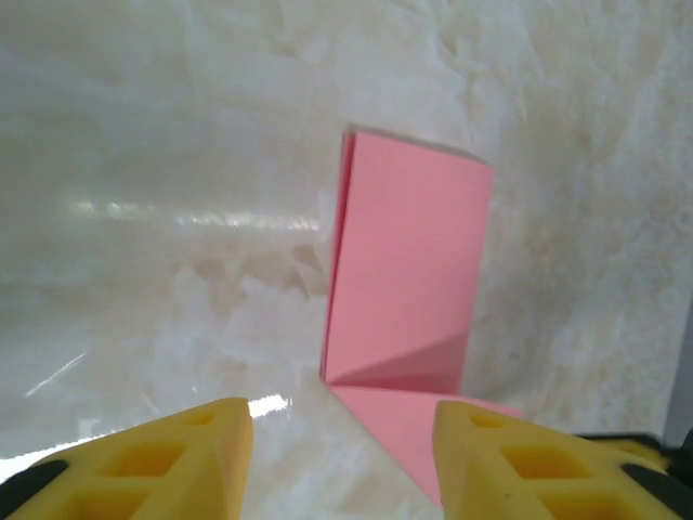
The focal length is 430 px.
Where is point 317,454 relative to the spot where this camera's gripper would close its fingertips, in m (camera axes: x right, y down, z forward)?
(-0.010, 0.047, 0.088)

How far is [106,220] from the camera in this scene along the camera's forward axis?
11.7 centimetres

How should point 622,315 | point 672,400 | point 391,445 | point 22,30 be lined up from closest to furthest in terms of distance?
point 22,30, point 391,445, point 622,315, point 672,400

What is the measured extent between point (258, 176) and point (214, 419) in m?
0.087

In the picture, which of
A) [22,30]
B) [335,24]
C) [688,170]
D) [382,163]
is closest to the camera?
[22,30]

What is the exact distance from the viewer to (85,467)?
62 mm

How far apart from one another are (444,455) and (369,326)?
0.102m

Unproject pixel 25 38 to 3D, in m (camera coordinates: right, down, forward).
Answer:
(-0.074, -0.053, 0.100)

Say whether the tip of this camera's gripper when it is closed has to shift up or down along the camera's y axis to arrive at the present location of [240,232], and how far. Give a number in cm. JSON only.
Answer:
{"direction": "up", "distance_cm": 4.5}

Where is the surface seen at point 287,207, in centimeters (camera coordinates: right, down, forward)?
(-1.8, -2.0, 15.2)

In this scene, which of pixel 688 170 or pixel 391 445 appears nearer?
pixel 391 445

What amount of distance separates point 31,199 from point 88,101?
29 millimetres

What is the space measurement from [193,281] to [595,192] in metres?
0.293

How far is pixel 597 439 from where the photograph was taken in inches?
7.66

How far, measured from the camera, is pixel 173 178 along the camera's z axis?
126mm

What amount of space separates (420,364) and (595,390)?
0.256 metres

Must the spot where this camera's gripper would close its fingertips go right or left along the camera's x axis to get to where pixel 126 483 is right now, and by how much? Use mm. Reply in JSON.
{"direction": "left", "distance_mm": 30}

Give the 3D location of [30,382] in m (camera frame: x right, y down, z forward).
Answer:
(-0.082, 0.032, 0.112)

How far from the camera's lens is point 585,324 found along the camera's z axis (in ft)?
1.103

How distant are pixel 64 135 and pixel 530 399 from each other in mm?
306

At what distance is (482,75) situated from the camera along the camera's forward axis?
0.672 feet

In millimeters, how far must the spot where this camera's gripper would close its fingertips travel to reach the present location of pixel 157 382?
70

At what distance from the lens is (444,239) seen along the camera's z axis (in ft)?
0.684

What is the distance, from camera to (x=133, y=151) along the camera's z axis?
0.118 meters

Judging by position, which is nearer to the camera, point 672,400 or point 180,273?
point 180,273

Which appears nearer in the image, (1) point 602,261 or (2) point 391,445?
(2) point 391,445

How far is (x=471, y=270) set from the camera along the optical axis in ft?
0.745
